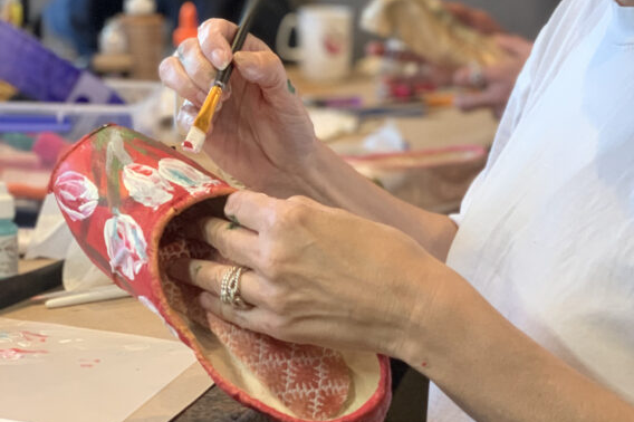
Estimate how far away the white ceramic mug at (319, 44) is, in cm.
212.7
